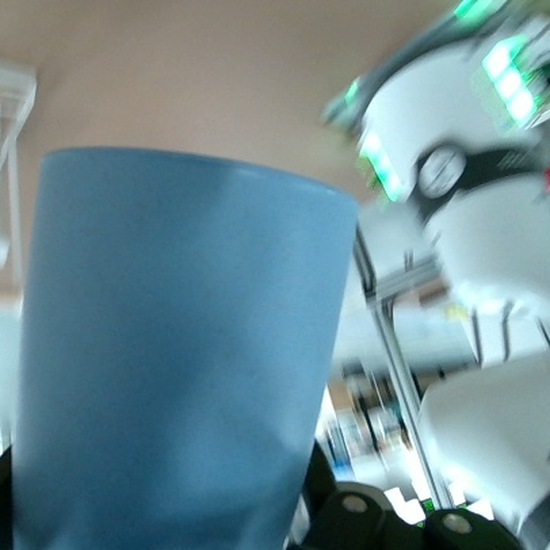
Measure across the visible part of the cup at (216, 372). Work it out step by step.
Physical size ~ 6.1 cm
Endpoints: (22, 348), (324, 386)
Apparent size = sqrt((324 - 22)**2 + (386 - 348)**2) = 304 px
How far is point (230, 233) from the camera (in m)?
0.088
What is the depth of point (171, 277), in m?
0.087
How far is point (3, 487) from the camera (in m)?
0.122
